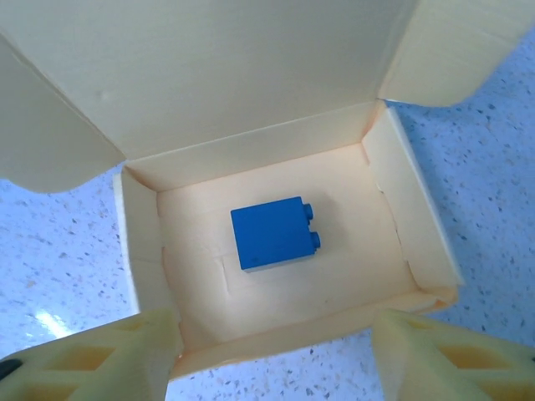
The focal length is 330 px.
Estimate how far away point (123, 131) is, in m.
0.146
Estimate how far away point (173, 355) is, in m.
0.093
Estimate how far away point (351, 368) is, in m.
0.183
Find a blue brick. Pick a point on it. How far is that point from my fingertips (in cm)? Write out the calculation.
Where the fingertips would meet: at (273, 325), depth ≈ 9.3 cm
Blue brick: at (274, 234), depth ≈ 17.2 cm
Ahead = object depth − fingertip depth = 17.2 − 9.3 = 7.9 cm
Right of the fingertips ≈ 0.2 cm
Down from the fingertips ≈ -1.9 cm
Straight-line distance = √(ahead² + right² + down²) = √(7.9² + 0.2² + (-1.9)²) = 8.1 cm
